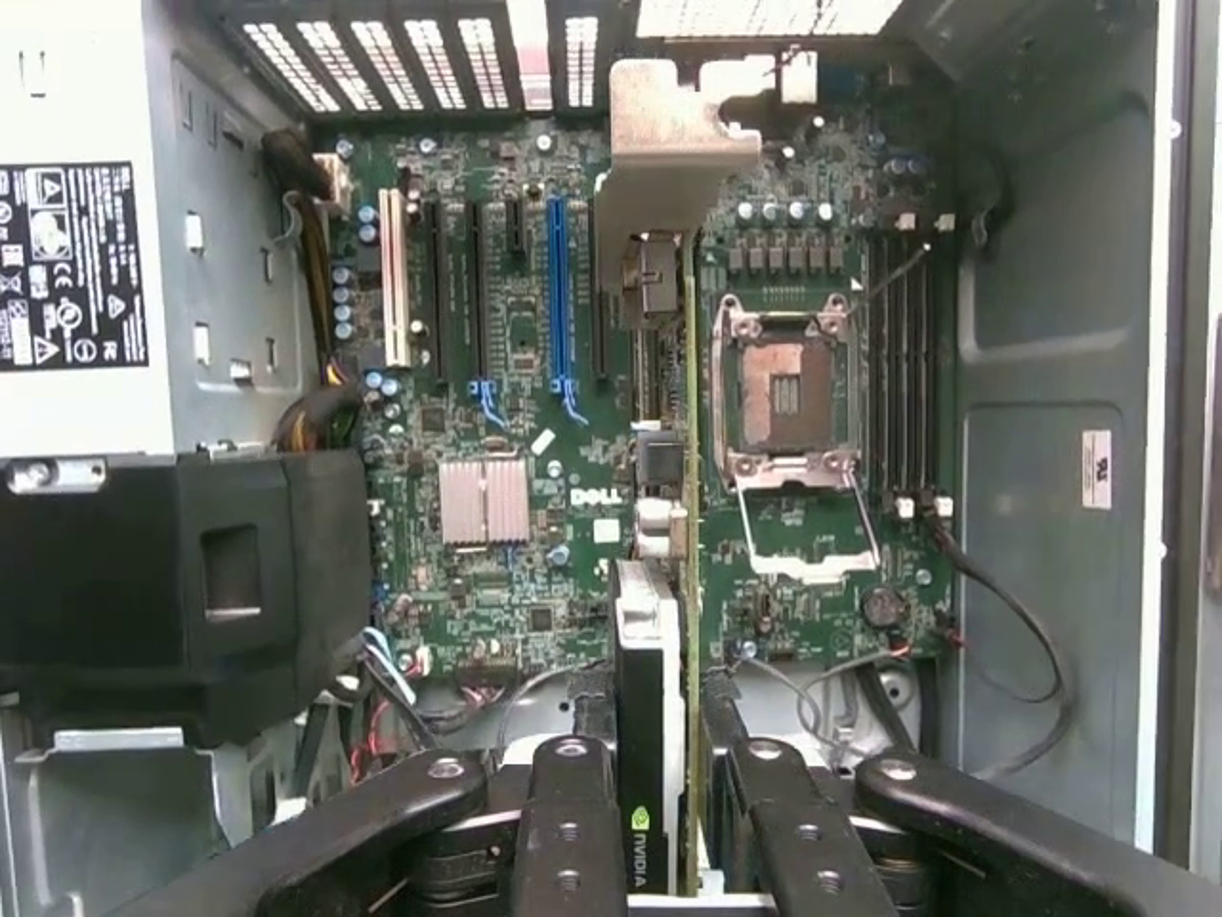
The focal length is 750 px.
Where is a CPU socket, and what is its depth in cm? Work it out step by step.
Pixel: (783, 367)
Opposite edges: (782, 313), (785, 485)
Span in the image = sqrt((785 - 782)^2 + (485 - 313)^2) = 172 px
Physical span: about 8.9 cm
Depth = focal length * physical span / span in the image = 750 * 8.9 / 172 = 38.8 cm
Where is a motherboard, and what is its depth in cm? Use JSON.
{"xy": [527, 405], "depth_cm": 38.8}
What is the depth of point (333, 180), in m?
0.353
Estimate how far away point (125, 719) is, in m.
0.256
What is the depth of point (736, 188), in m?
0.383
